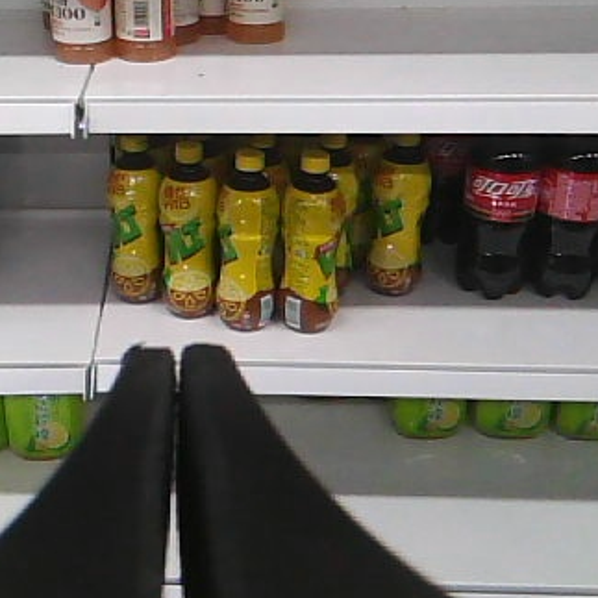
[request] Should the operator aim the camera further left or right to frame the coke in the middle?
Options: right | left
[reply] right
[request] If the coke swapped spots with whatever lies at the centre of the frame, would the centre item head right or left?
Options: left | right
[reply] right
